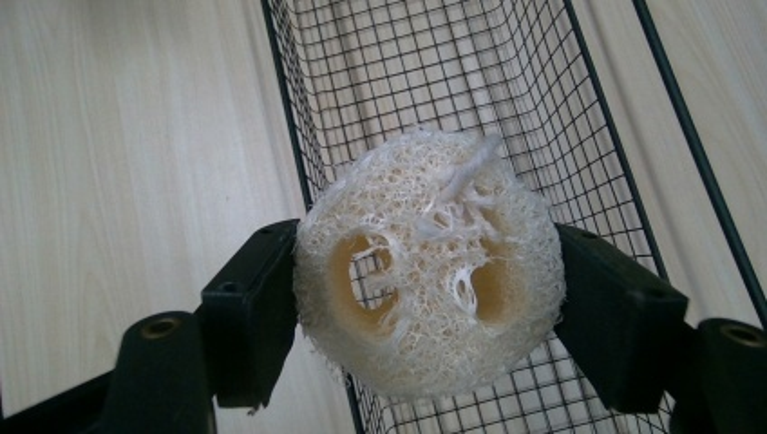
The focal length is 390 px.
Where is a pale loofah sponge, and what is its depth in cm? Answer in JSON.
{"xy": [429, 208], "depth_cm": 7.1}
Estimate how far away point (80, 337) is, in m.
0.26
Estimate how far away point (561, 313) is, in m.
0.09
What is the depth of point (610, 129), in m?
0.18
